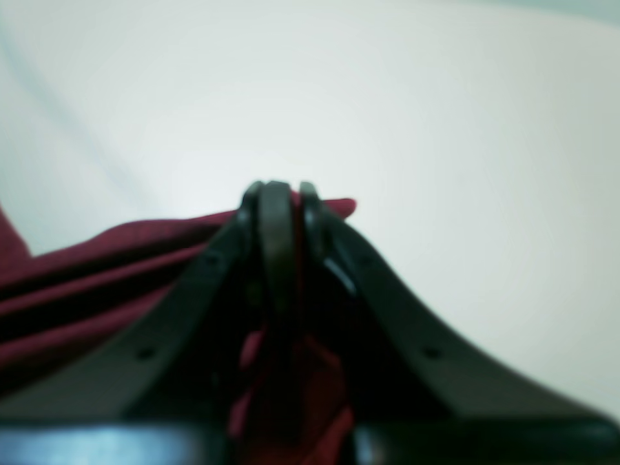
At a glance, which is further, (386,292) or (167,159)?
(167,159)

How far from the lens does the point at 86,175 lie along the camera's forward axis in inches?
9.38

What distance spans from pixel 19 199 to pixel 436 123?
0.291 meters

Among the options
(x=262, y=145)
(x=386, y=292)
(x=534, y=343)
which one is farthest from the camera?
(x=262, y=145)

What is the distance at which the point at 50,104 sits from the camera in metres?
0.271

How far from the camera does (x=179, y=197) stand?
0.228 m

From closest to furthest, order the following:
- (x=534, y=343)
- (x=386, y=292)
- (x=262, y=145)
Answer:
(x=386, y=292) < (x=534, y=343) < (x=262, y=145)

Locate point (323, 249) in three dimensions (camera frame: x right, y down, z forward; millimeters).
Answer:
(3, 4, 93)

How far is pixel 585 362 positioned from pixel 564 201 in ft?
0.310

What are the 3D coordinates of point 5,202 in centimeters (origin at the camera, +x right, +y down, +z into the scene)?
(-20.7, -2.0, 22.9)

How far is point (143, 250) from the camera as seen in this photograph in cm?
20.0

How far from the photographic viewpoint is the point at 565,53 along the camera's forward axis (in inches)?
11.06

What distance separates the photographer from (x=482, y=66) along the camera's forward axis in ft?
0.904

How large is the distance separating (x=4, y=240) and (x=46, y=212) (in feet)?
0.093

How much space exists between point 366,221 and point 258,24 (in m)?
0.211

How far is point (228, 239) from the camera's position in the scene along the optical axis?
0.091 m

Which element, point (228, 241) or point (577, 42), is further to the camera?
point (577, 42)

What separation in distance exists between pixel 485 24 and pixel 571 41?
0.217 feet

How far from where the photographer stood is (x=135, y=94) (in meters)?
0.272

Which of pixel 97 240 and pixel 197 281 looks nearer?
pixel 197 281

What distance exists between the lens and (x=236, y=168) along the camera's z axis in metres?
0.238

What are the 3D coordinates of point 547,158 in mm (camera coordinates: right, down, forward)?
(153, -48, 236)

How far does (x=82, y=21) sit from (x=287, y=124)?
237 millimetres
